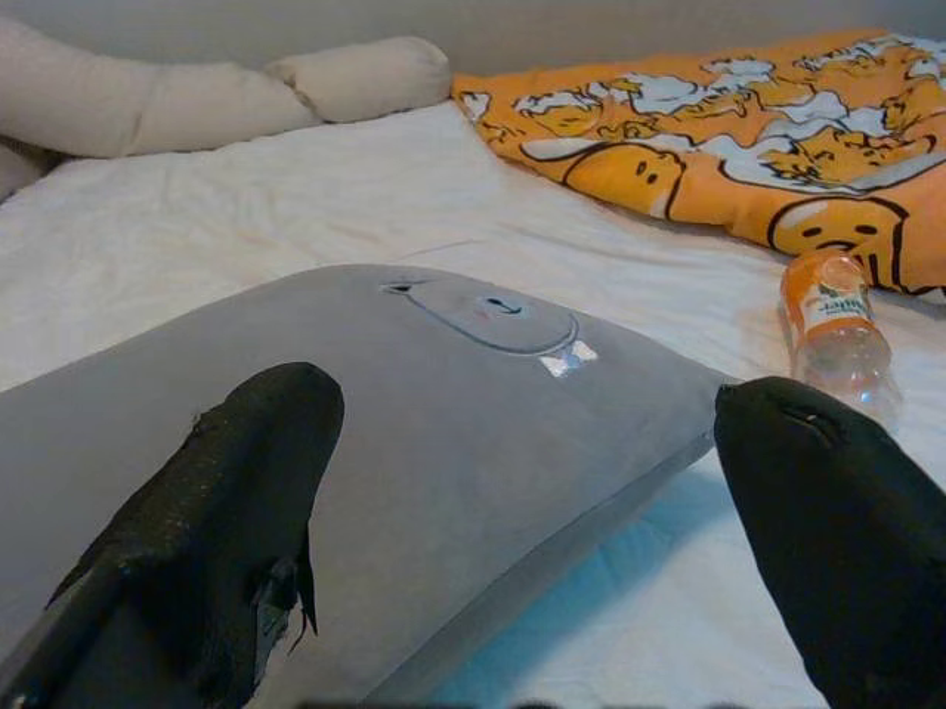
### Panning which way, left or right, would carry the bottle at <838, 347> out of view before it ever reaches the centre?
left

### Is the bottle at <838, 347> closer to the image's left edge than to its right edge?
no

